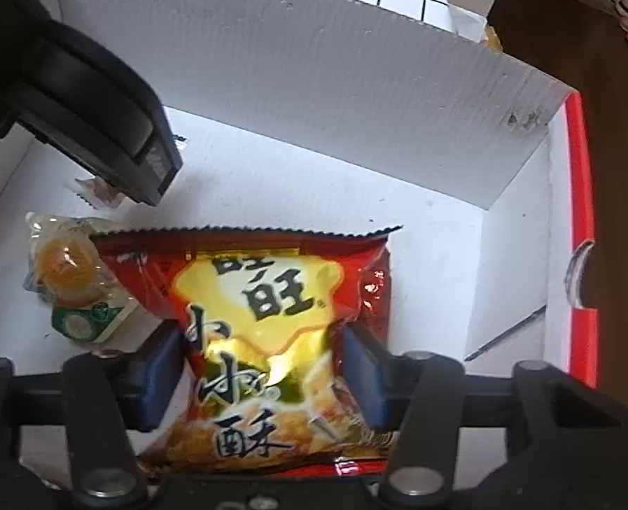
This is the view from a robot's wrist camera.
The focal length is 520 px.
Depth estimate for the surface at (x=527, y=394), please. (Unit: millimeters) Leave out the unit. 83
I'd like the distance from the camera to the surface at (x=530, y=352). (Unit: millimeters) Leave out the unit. 201
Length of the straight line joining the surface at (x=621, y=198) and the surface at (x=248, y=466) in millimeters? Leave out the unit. 1659
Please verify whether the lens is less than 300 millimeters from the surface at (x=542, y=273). Yep.
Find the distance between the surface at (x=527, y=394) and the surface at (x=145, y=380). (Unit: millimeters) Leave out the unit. 71
